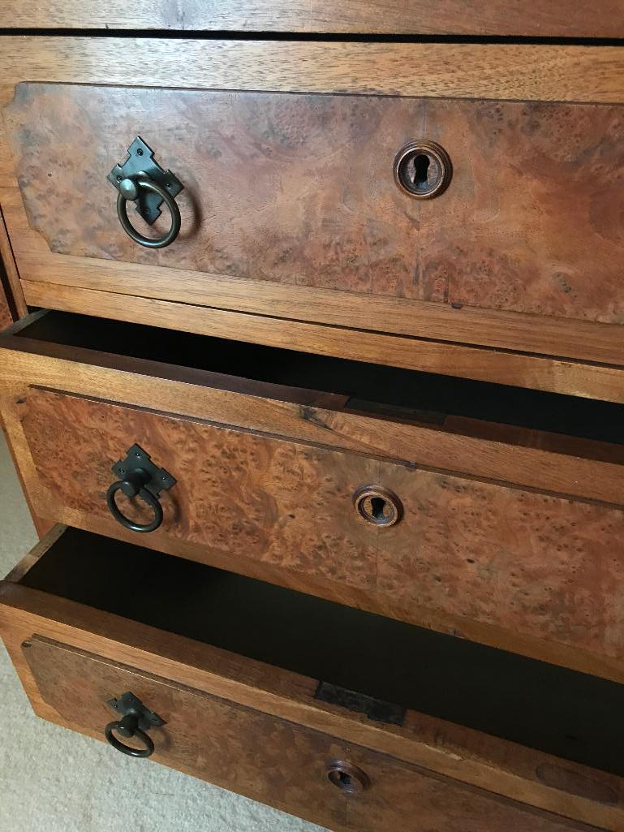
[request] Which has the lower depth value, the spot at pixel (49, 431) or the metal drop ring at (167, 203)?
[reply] The metal drop ring at (167, 203)
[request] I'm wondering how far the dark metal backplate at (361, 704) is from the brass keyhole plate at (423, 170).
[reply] 35.9 cm
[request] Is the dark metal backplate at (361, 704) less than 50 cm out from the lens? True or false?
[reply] False
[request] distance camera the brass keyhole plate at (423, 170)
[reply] 67.6 cm
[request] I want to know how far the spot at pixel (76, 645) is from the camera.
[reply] 84.2 cm
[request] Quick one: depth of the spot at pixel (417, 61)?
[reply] 64.2 cm
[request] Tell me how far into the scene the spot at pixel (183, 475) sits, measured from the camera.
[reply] 79.6 cm
